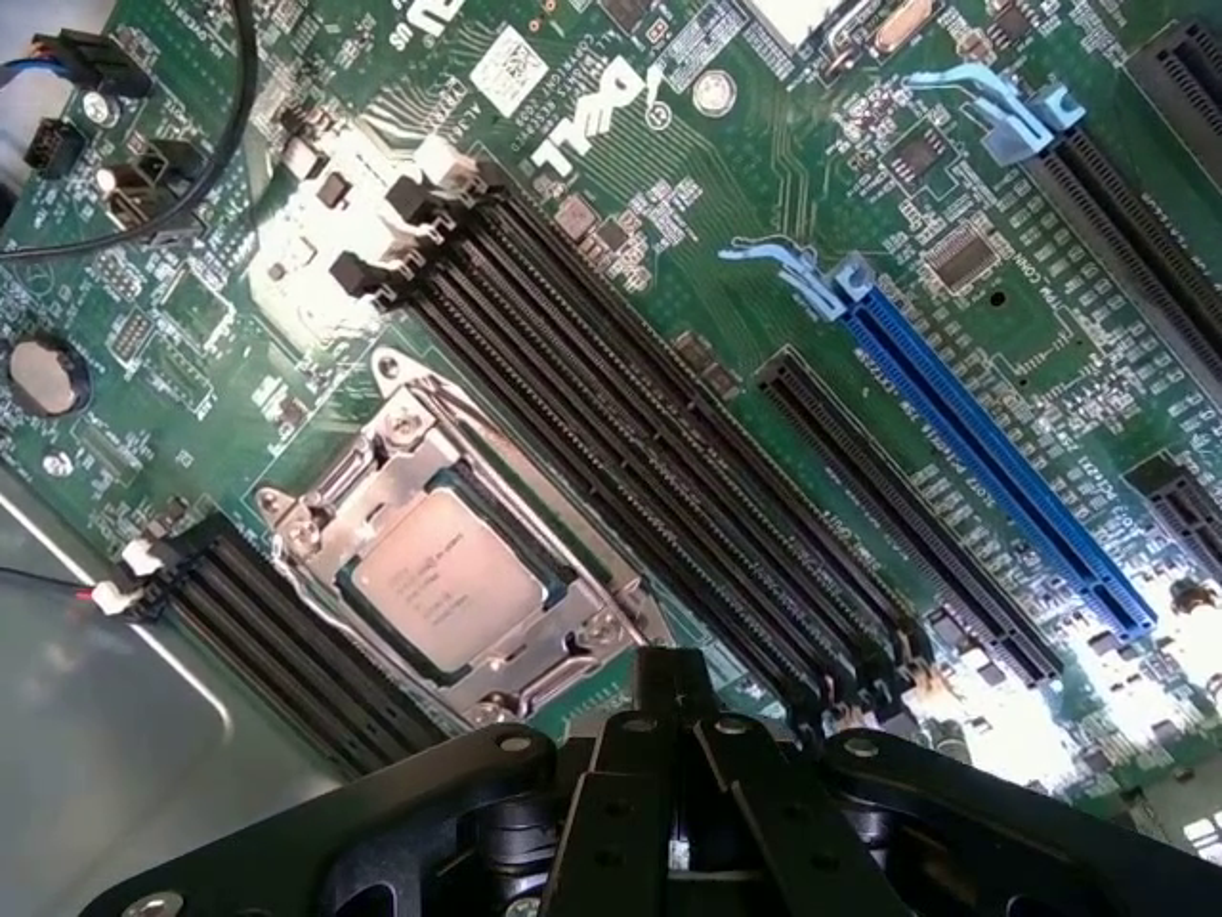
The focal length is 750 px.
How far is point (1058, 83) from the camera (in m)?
0.130
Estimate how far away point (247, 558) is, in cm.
20.9
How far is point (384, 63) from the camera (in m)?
0.157
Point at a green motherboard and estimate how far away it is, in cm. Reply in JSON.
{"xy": [669, 230], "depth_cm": 15.5}
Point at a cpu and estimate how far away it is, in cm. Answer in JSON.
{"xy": [442, 591], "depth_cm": 19.1}
